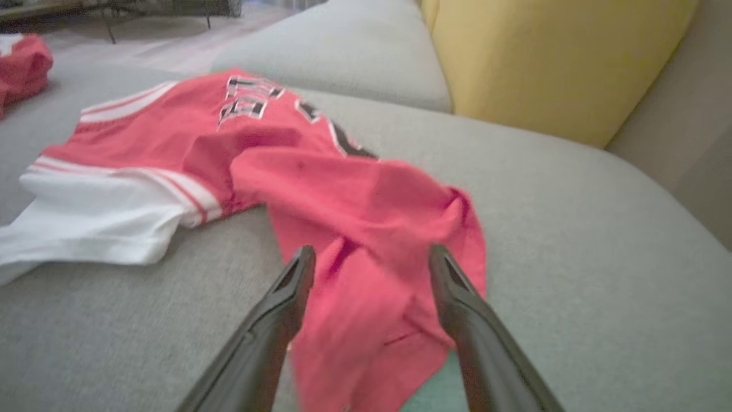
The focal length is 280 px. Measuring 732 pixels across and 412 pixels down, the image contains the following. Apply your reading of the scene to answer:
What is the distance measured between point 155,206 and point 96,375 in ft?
0.346

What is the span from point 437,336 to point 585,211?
236 mm

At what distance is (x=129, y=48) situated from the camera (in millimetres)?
1589

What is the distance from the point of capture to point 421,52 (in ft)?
2.660

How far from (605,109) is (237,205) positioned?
26.35 inches

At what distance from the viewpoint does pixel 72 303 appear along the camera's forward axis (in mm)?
165

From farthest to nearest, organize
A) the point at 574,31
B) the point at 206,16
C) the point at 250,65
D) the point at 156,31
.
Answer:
the point at 206,16 → the point at 156,31 → the point at 250,65 → the point at 574,31

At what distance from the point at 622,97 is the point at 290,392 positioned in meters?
0.710

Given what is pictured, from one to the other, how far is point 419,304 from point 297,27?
90.2 centimetres

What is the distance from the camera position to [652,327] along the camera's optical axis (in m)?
0.201

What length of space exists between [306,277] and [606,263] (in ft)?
0.880

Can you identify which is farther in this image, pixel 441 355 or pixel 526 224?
pixel 526 224

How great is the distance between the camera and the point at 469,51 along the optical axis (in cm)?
61.7

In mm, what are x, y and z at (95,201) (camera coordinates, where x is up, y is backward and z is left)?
(20, -198, 197)

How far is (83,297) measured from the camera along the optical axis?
16.8 cm

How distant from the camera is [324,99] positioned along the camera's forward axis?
39.9cm

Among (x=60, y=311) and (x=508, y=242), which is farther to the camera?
(x=508, y=242)

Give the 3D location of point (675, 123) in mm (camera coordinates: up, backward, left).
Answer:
(180, -453, -528)

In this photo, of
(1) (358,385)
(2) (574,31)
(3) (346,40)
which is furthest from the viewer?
(3) (346,40)

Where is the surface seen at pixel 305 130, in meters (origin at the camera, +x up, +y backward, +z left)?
(0.067, -0.192, 0.041)

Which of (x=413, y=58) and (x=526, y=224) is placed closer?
(x=526, y=224)

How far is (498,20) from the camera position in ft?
1.621

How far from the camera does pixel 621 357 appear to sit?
0.600ft
